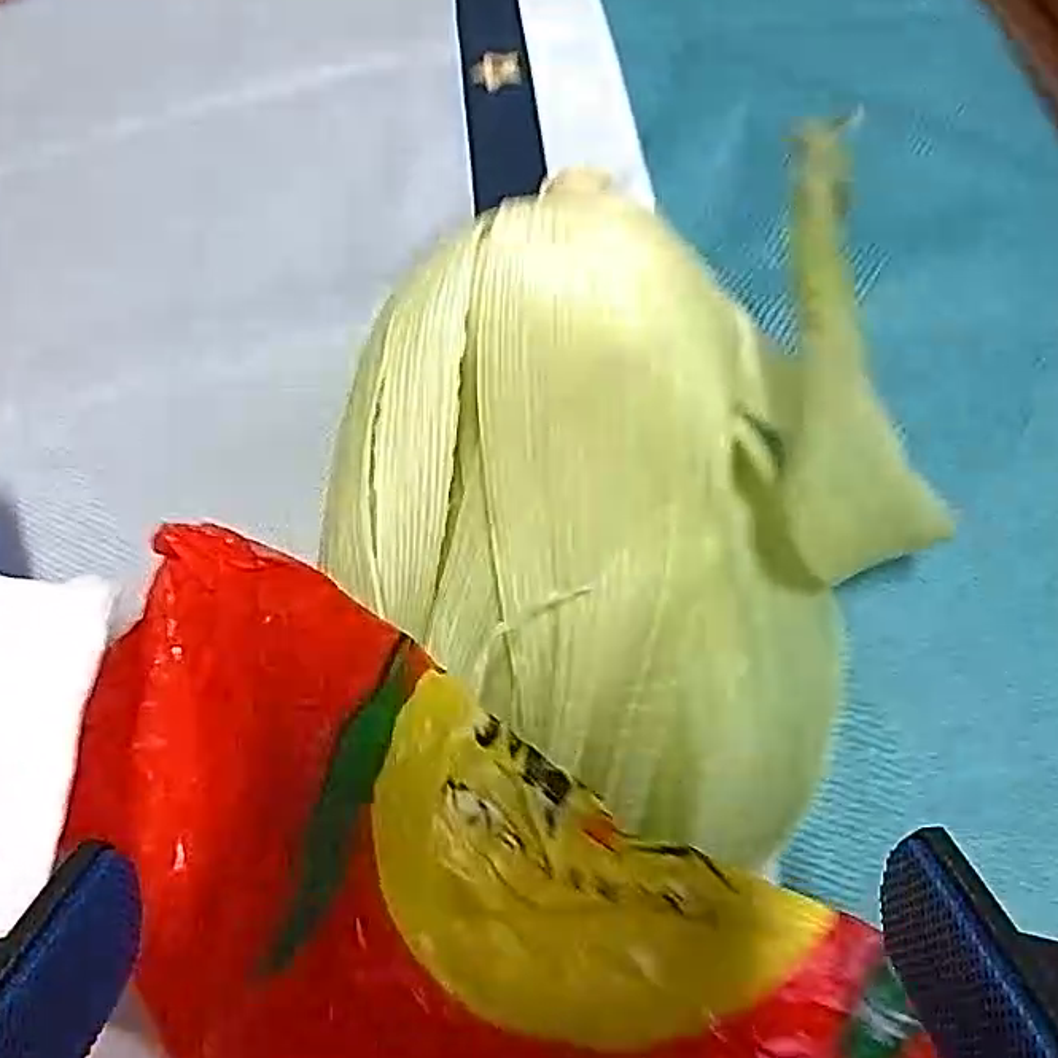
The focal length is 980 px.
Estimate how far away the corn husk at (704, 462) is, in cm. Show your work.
Real span ≈ 10.1 cm
Edge pixels: (386, 297), (893, 561)
Span in pixels = √((893 - 386)² + (561 - 297)²) = 572 px
Distance from the camera = focal length × real span / span in pixels = 980 × 10.1 / 572 = 17.3 cm
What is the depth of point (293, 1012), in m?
0.123
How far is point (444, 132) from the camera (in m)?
0.258
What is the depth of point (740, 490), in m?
0.165
